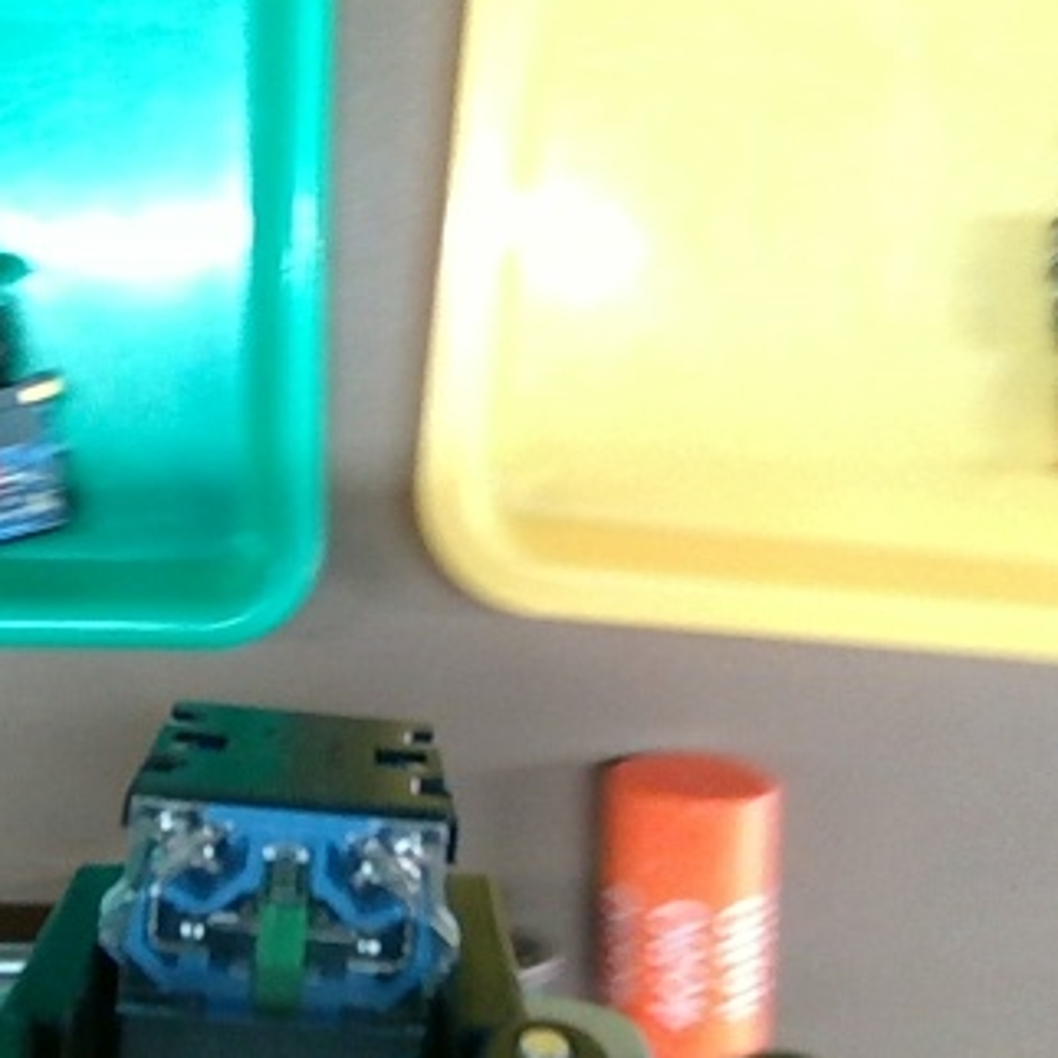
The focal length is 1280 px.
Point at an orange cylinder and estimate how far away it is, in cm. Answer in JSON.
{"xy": [691, 823], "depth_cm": 34.6}
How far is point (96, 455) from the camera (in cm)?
35.9
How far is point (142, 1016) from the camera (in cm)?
12.5
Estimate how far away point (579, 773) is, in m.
0.384
